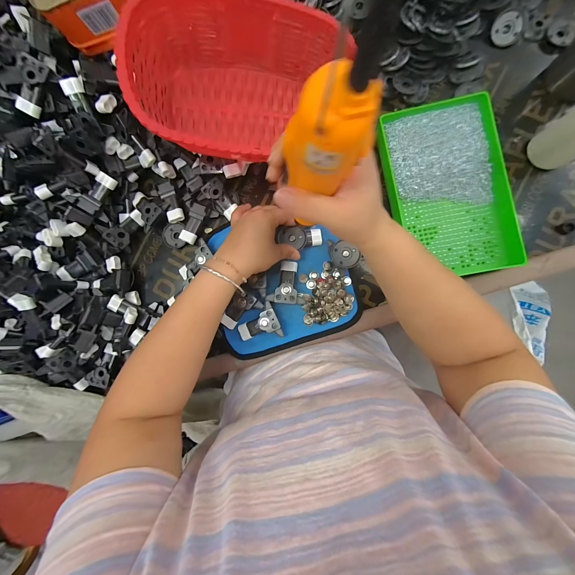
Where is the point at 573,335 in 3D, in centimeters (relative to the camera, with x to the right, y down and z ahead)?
(133.3, 22.3, 115.0)

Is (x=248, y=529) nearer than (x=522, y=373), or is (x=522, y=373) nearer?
(x=248, y=529)

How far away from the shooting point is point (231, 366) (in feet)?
1.255

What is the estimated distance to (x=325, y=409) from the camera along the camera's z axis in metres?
0.254

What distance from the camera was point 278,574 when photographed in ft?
0.505

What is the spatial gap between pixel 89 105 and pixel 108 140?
1.66 inches

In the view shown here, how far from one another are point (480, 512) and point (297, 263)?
307mm

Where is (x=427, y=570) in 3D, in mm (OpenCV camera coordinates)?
(81, 163, 142)

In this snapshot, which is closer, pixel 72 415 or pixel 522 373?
pixel 522 373

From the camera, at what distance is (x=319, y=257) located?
14.97 inches

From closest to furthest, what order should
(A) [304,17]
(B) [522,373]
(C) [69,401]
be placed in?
(B) [522,373]
(A) [304,17]
(C) [69,401]

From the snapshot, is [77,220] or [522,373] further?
[77,220]

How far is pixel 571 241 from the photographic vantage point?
355 mm

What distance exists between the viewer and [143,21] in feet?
0.925

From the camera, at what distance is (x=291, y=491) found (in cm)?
19.3

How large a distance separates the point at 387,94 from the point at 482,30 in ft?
0.552

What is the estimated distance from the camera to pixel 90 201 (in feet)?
1.206

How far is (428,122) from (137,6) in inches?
14.88

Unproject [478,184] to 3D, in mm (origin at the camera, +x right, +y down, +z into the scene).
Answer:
(270, -145, 349)

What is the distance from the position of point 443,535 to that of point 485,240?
1.159 feet

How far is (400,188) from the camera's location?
1.184ft

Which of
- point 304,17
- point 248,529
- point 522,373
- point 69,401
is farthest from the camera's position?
point 69,401
